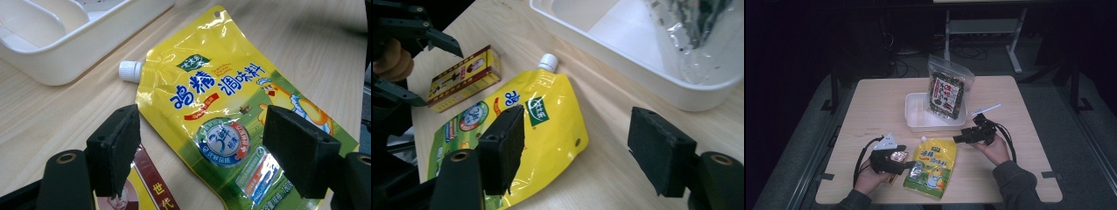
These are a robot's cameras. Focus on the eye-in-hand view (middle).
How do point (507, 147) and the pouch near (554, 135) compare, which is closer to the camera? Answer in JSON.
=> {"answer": "point (507, 147)"}
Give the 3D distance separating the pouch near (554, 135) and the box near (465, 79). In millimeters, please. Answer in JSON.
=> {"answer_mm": 174}
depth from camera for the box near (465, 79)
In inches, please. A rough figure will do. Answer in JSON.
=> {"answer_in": 11}
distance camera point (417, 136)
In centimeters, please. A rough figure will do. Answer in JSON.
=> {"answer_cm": 30}
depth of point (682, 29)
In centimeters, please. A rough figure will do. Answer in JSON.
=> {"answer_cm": 14}
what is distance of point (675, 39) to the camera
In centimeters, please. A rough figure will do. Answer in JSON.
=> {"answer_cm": 15}
